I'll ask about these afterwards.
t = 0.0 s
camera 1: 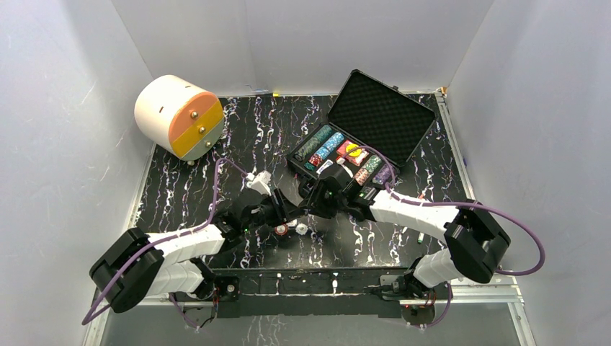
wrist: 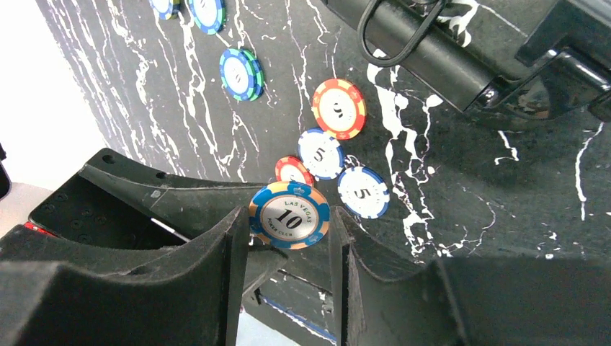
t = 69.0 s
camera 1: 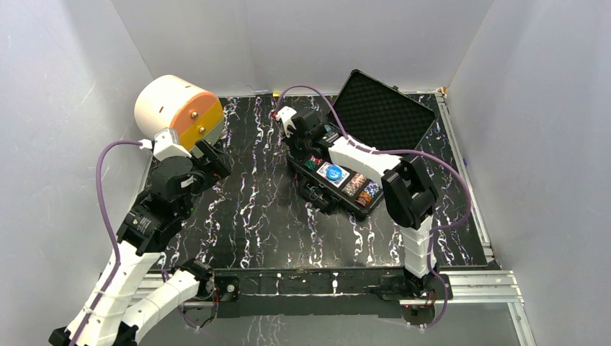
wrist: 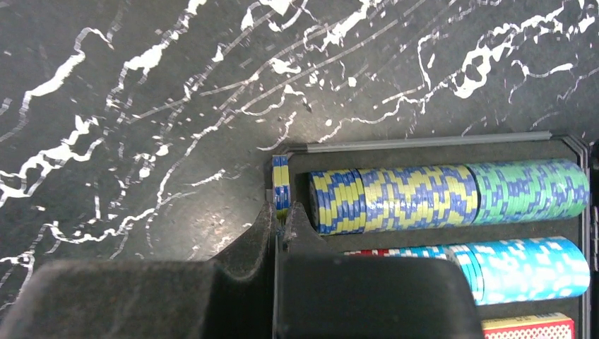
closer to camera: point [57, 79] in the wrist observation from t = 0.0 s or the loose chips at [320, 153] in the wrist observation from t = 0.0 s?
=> The loose chips at [320, 153] in the wrist observation from t = 0.0 s.
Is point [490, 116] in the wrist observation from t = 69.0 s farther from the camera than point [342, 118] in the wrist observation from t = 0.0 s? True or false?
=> True.
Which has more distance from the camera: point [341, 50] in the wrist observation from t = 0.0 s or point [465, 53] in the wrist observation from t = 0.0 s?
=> Point [341, 50] in the wrist observation from t = 0.0 s.
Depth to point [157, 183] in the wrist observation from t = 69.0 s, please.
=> 9.1 inches.
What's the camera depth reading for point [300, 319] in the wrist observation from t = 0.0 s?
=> 14.6 inches.
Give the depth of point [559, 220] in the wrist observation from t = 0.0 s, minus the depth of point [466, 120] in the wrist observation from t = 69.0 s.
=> -3.6 inches.
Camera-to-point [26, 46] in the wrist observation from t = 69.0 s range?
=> 8.7 inches.
